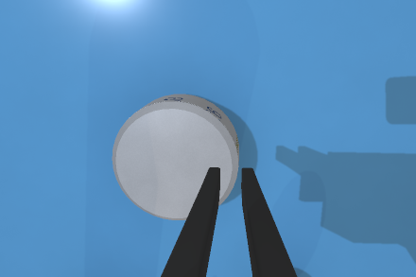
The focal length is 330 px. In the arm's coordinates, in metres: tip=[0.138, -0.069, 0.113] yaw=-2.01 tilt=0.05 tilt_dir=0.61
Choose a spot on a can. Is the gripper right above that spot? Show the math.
Can: at (174, 154)
Where the gripper would land: (236, 128)
Gap right in the image ≈ -0.039 m
Gap up in the image ≈ -0.009 m
Image right, in the arm's axes = (cos(yaw), sin(yaw)) = (cos(-2.01), sin(-2.01)) = (-0.425, -0.905)
Image up, in the arm's axes = (-sin(yaw), cos(yaw)) = (0.905, -0.425)
Move = gap right × image right + gap up × image up = -0.039 × (-0.425, -0.905) + (-0.009) × (0.905, -0.425) = (0.008, 0.039) m
Target = tip + move = (0.138, -0.069) + (0.008, 0.039) = (0.146, -0.030) m
Length of the move = √(0.008² + 0.039²) = 0.040 m
Lined up (within 0.02 m)? 0.040 ≥ 0.02, so no
